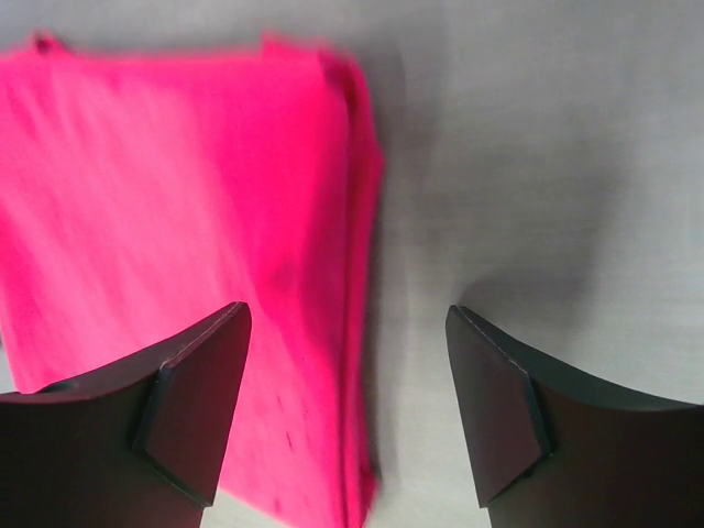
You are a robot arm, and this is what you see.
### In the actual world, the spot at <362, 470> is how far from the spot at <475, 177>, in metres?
around 0.136 metres

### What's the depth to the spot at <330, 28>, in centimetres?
around 14.0 centimetres

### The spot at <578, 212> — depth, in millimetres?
around 123 millimetres

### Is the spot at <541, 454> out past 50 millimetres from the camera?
yes

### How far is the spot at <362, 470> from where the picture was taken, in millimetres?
around 191 millimetres

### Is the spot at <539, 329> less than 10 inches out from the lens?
yes

